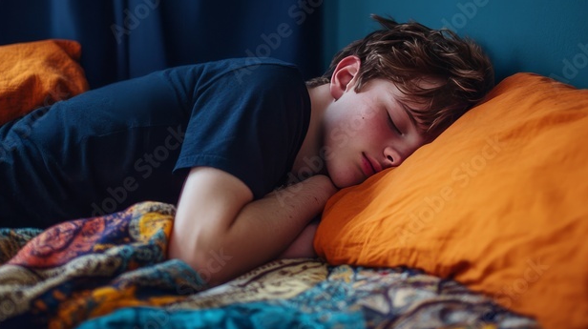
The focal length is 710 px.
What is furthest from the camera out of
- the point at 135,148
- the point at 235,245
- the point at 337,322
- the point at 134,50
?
the point at 134,50

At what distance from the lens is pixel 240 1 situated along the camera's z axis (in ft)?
6.40

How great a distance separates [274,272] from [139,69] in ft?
3.26

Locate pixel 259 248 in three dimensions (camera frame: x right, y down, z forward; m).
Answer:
(-0.06, 0.13, 1.12)

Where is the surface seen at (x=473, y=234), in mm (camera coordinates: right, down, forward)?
(233, 90, 960)

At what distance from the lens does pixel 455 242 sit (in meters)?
0.97

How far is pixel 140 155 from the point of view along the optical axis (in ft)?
4.19

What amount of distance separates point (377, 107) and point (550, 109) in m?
0.32

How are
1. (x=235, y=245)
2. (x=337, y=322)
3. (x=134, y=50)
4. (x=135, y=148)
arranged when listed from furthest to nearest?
(x=134, y=50)
(x=135, y=148)
(x=235, y=245)
(x=337, y=322)

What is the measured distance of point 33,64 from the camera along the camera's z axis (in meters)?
1.62

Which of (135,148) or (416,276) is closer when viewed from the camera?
(416,276)

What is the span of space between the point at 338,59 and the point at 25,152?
26.9 inches

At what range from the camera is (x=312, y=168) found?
136 centimetres

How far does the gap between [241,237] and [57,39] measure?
102cm

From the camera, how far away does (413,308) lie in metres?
0.90

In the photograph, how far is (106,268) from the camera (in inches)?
36.7

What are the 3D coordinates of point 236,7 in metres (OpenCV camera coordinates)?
(-0.16, -0.44, 1.95)

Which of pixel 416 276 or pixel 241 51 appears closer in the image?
pixel 416 276

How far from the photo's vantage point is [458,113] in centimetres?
129

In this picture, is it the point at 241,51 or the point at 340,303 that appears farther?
the point at 241,51

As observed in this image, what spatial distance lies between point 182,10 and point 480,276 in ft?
4.14

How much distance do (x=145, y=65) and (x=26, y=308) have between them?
1.16m

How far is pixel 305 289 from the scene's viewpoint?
100cm
